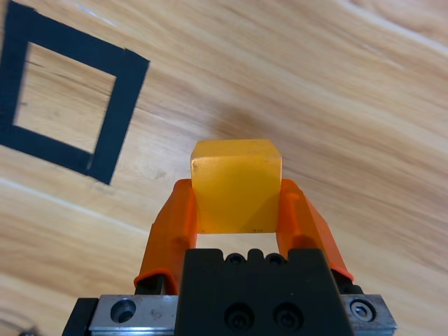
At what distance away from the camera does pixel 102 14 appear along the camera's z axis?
186 millimetres

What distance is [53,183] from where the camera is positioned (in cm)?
22.1

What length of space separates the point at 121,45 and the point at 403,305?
32.7 cm

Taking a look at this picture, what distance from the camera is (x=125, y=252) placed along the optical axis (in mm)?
239

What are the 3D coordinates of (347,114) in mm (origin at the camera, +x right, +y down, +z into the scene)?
(92, -44, 204)

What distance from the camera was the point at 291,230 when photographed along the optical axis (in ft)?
0.352

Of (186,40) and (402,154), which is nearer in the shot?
(186,40)

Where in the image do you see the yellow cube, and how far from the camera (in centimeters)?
(236, 184), 12.8 centimeters

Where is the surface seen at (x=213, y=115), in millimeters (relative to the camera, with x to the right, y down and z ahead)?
(-8, -43, 205)

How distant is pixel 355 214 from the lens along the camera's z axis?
0.745 feet

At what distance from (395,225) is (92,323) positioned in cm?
23.8

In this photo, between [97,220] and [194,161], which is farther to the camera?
[97,220]

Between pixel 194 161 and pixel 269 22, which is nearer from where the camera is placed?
pixel 194 161

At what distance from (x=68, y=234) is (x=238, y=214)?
0.176 m

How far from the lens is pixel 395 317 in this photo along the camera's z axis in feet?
0.845

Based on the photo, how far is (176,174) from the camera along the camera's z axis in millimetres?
218

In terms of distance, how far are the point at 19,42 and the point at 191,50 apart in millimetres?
122

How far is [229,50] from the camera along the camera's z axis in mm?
192
